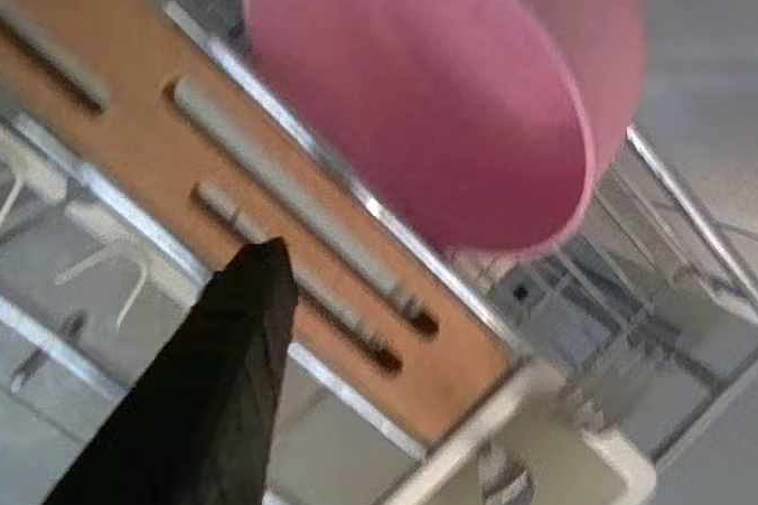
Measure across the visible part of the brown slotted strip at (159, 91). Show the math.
Actual span ≈ 4.5 cm
Edges: (97, 165), (196, 49)
Span in the image = sqrt((196 - 97)^2 + (165 - 49)^2) = 153 px
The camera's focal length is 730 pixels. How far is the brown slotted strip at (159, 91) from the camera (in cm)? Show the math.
Depth = focal length * actual span / span in the image = 730 * 4.5 / 153 = 21.5 cm
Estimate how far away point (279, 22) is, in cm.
22.1
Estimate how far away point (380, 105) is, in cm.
25.2
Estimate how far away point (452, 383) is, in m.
0.252
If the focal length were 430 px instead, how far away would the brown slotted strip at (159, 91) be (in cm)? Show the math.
Depth = focal length * actual span / span in the image = 430 * 4.5 / 153 = 12.6 cm
